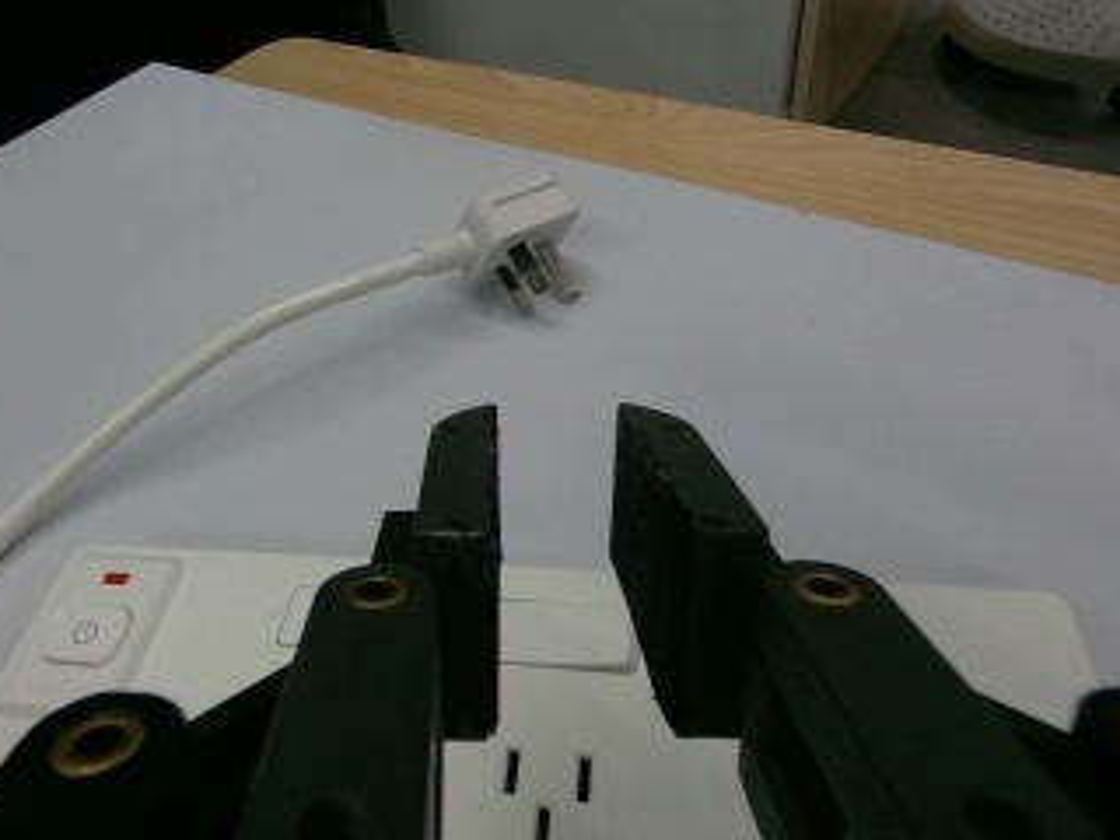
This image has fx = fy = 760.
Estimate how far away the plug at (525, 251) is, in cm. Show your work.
Actual size ≈ 3.3 cm
Edge pixels: (506, 191), (539, 291)
Apparent size = √((539 - 506)² + (291 - 191)²) = 105 px
Depth = focal length · actual size / apparent size = 760 · 3.3 / 105 = 23.9 cm
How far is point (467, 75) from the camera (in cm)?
43.5
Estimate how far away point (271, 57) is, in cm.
50.0
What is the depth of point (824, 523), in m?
0.184
